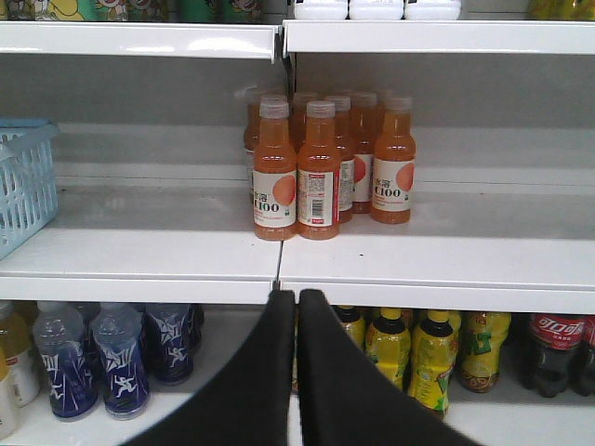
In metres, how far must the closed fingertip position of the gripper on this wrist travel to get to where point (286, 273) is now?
0.467

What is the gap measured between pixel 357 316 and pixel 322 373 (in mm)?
647

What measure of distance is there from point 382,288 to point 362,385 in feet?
1.660

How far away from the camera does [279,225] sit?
66.4 centimetres

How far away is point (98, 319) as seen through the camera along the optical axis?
0.698 meters

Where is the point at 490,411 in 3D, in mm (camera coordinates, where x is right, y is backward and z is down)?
(320, -755, 328)

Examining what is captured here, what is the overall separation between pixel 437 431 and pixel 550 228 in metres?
0.761

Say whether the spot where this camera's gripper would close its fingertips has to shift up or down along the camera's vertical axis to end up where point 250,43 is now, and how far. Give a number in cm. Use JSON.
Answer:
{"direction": "up", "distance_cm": 19.9}

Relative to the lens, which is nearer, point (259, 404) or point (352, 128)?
point (259, 404)

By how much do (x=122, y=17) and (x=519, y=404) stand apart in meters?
0.837

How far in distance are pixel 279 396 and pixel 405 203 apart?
0.676 meters

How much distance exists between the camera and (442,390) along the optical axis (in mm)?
699

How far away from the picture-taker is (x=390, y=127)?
0.693 meters

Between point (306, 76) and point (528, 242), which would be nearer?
point (528, 242)

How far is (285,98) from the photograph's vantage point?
654 millimetres

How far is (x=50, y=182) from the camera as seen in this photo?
2.329ft

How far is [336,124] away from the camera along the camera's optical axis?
65.9 centimetres

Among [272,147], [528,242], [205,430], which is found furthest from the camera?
[528,242]

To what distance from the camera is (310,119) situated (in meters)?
0.631

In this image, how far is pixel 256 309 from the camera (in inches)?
39.96

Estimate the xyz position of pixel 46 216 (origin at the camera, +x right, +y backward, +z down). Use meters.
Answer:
(-0.378, -0.707, 0.008)

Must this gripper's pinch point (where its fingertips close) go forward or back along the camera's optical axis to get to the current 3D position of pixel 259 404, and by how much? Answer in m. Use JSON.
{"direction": "back", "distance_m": 0.052}

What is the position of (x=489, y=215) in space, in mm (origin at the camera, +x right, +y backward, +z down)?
(324, -767, 8)

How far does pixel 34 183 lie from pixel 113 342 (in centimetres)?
25.8

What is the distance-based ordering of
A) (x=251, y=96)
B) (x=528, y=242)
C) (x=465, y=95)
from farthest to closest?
(x=465, y=95) > (x=251, y=96) > (x=528, y=242)

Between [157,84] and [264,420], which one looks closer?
[264,420]

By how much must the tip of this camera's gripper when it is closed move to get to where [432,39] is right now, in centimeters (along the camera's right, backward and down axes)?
(13.5, -33.0, -19.8)
